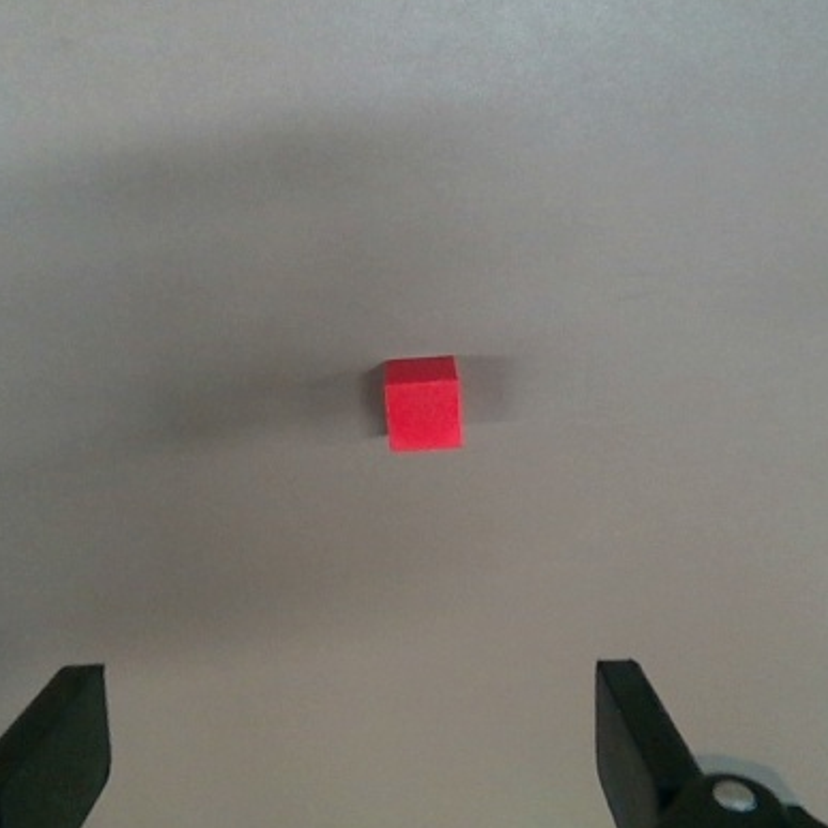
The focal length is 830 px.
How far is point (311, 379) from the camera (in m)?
0.424
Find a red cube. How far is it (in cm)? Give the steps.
Position in the image: (418, 386)
Edge pixels: (423, 358), (423, 450)
Apparent span = 450 - 358 = 92 px
Physical span ≈ 4.5 cm
Depth = focal length · physical span / apparent span = 830 · 4.5 / 92 = 40.6 cm
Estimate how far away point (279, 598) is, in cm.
47.1
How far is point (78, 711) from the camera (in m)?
0.135
